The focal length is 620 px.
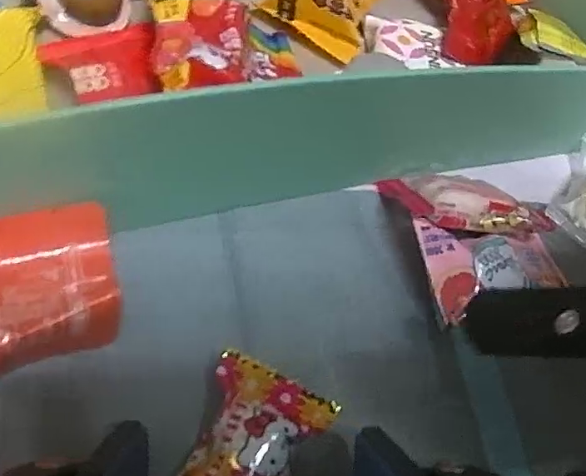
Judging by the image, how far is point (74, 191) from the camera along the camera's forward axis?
0.179 meters

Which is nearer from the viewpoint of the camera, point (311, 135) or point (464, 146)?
point (311, 135)

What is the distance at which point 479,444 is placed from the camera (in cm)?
18.7

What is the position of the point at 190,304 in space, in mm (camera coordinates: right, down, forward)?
(-33, 21, 194)

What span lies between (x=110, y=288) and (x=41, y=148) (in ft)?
0.146

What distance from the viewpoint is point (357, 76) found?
190 millimetres

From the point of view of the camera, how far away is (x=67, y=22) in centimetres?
25.2

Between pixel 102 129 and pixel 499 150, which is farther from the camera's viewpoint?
pixel 499 150

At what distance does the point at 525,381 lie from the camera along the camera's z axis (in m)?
0.206

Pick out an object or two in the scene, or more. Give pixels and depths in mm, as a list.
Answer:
- red Hello Kitty candy (241, 469): 161 mm
- green box (207, 163): 194 mm

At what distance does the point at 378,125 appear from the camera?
0.701 feet

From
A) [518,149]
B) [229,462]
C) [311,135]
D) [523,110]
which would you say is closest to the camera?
[229,462]

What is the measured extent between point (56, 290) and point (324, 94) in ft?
0.328

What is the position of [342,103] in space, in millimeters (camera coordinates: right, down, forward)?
(16, -43, 196)

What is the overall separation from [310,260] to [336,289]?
0.045 feet

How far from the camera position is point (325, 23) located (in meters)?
0.284

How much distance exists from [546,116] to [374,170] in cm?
8.7

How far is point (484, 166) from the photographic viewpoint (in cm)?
26.7
